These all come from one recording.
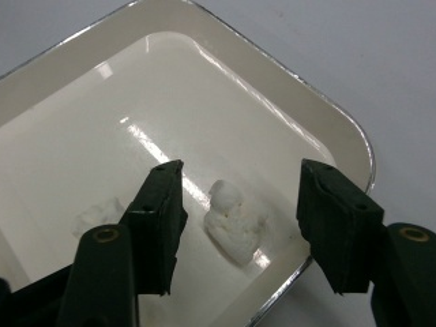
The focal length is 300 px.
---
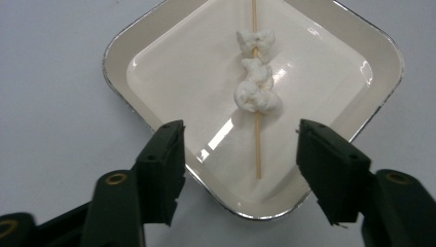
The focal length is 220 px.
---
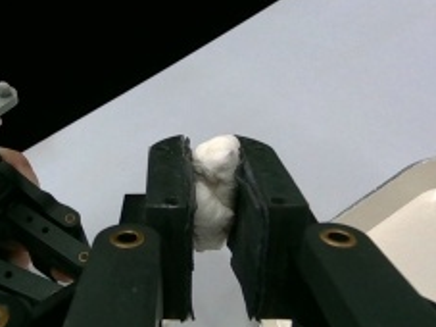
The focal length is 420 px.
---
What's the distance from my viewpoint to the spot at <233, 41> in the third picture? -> Approximately 50.5 cm.
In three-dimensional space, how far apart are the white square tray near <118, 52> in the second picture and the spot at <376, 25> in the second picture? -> Approximately 19.3 cm.
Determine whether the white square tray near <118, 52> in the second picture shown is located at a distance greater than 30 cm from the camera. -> No.
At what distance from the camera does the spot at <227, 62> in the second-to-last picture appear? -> Approximately 15.9 cm.
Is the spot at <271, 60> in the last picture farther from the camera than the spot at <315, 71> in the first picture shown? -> Yes.
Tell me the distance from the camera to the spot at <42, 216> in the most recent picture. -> Approximately 19.9 cm.
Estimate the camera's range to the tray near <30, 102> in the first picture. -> Approximately 14.9 cm.
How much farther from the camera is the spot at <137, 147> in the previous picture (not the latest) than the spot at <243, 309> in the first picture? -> 3.9 cm.
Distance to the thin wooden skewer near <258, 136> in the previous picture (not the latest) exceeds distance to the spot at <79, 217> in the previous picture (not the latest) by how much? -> Approximately 7.8 cm.
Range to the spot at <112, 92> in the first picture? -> Approximately 15.4 cm.
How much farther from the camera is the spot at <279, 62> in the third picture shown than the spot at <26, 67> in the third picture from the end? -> 28.7 cm.
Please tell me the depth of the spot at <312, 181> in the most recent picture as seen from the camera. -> Approximately 29.5 cm.
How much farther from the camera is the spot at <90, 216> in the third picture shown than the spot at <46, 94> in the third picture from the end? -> 19.7 cm.
